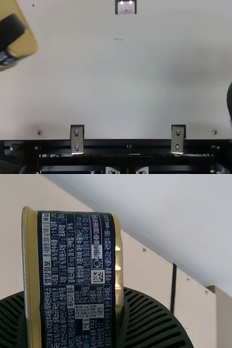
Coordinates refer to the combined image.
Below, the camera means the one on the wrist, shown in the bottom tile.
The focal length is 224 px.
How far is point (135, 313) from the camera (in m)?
0.106
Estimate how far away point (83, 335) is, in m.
0.107
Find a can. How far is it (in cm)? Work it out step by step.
Location: (78, 327)
Opposite edges: (24, 297), (123, 293)
Size in pixels = √((123 - 24)² + (297 - 293)²) = 99 px
Actual size ≈ 4.6 cm
Depth = focal length × actual size / size in pixels = 224 × 4.6 / 99 = 10.4 cm
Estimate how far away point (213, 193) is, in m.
0.577
